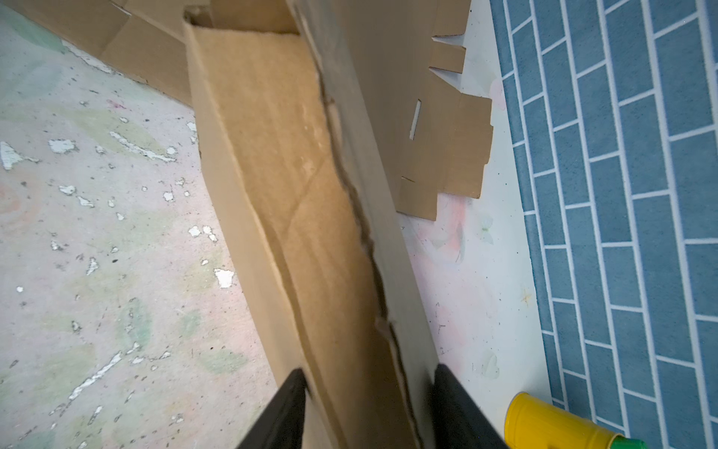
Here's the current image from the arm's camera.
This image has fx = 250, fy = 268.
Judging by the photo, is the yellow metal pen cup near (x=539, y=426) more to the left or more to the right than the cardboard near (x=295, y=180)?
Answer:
right
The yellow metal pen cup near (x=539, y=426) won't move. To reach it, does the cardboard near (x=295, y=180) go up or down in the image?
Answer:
down
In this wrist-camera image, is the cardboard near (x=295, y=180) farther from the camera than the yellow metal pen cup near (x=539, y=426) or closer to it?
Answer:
closer
